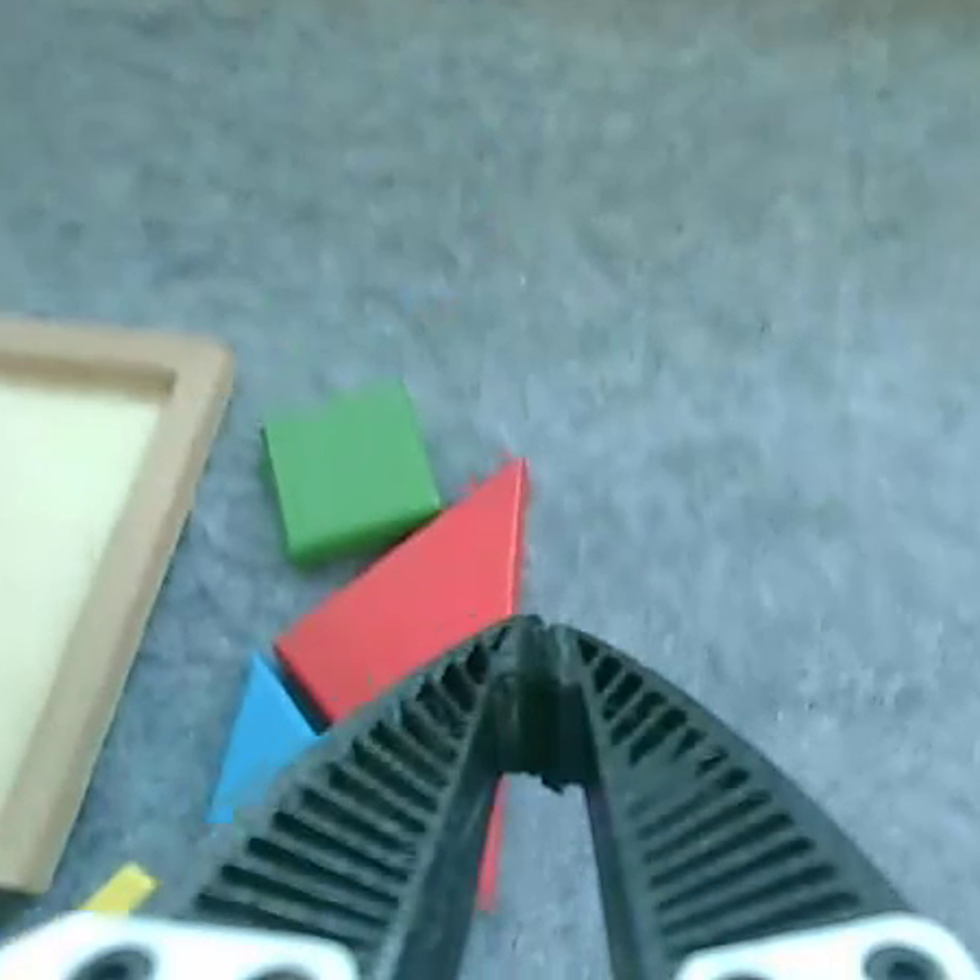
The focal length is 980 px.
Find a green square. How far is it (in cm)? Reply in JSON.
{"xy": [347, 462], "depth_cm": 22.2}
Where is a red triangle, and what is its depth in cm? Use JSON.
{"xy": [447, 582], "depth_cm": 20.7}
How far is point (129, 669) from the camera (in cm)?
20.1
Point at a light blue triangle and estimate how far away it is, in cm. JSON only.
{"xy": [268, 735], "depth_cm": 19.0}
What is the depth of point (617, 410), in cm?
24.7
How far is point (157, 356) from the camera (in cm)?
23.2
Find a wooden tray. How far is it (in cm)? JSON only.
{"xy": [46, 445], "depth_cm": 22.6}
